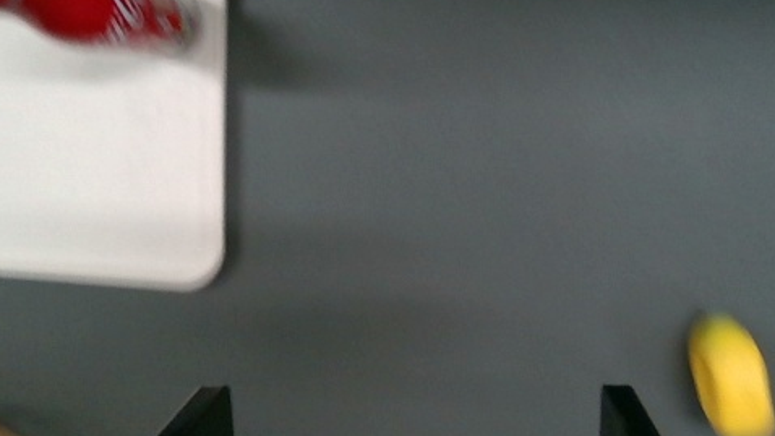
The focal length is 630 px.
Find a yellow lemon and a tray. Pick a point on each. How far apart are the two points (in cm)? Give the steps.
Yellow lemon: pixel (730, 380), depth ≈ 40.1 cm
Tray: pixel (68, 183), depth ≈ 48.3 cm
Gap in the image plane ≈ 49.4 cm
Depth gap = 48.3 - 40.1 = 8.2 cm
Distance = √(gap in the image plane² + depth gap²) = √(49.4² + 8.2²) = 50.1 cm
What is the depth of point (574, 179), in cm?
45.9
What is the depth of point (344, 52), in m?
0.46
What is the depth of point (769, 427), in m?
0.41
